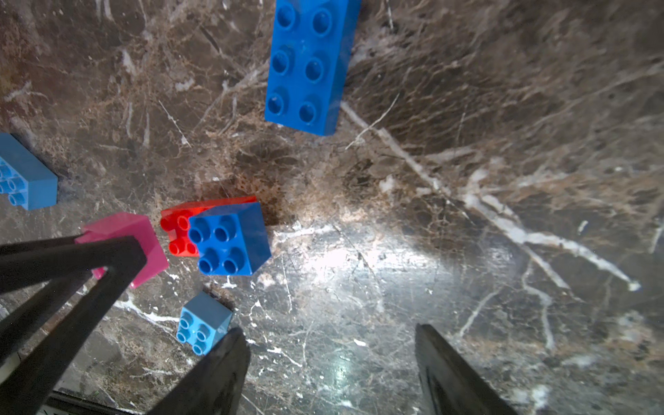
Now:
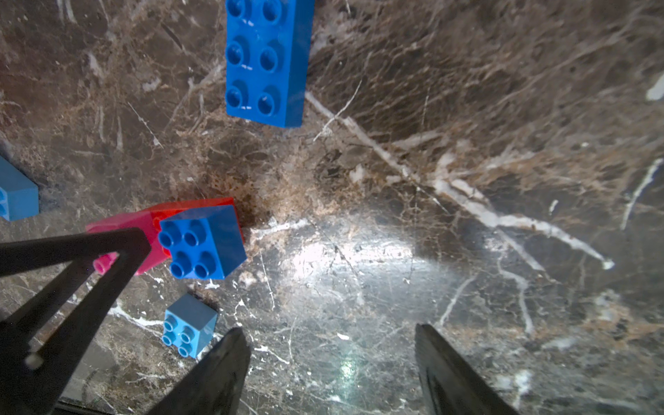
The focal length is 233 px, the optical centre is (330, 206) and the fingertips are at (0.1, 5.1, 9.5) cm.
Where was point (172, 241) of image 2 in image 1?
[201, 237]
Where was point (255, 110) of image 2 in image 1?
[296, 118]
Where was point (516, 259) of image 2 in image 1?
[541, 276]
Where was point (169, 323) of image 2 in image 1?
[185, 320]
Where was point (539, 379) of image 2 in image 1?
[556, 395]
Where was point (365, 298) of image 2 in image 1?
[385, 305]
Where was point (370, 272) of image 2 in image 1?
[392, 281]
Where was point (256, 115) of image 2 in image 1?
[296, 123]
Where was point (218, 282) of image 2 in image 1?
[236, 282]
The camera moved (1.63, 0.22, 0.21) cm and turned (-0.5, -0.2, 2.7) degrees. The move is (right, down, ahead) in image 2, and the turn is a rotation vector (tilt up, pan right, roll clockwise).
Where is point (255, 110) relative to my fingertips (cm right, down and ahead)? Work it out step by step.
In image 1: (296, 118)
Lens distortion: small
Without the rotation = (296, 118) rotated by (0.5, 0.2, -2.7) degrees = (293, 117)
Parallax in x = 293 - 255 = 38 px
Pixels from centre = 293 - 330 = -37 px
Depth = (focal length * move right - pixels from centre * move ahead) / parallax = (233 * 1.63 - (-37) * 0.21) / 38 = (379.79 - (-7.77)) / 38 = 387.56 / 38 = 10.2 cm
Right of the camera: about -3.3 cm
Down from the camera: about -3.9 cm
Offset = (right, down, depth) - fingertips = (-3.3, -3.9, 10.2) - (0.1, 5.1, 9.5) = (-3.4, -9.0, 0.7) cm
Between the fingers? no
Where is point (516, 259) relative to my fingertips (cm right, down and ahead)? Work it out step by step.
In image 1: (541, 276)
Lens distortion: small
Without the rotation = (541, 276) rotated by (0.5, 0.2, -2.7) degrees = (545, 264)
Parallax in x = 545 - 516 = 29 px
Pixels from centre = 545 - 330 = 215 px
Depth = (focal length * move right - pixels from centre * move ahead) / parallax = (233 * 1.63 - 215 * 0.21) / 29 = (379.79 - 45.15) / 29 = 334.64 / 29 = 11.5 cm
Right of the camera = (x - centre x) * depth / focal length = (516 - 330) * 11.5 / 233 = 9.2 cm
Down from the camera = (y - centre y) * depth / focal length = (259 - 206) * 11.5 / 233 = 2.6 cm
Offset = (right, down, depth) - fingertips = (9.2, 2.6, 11.5) - (0.1, 5.1, 9.5) = (9.1, -2.5, 2.0) cm
Between the fingers? no
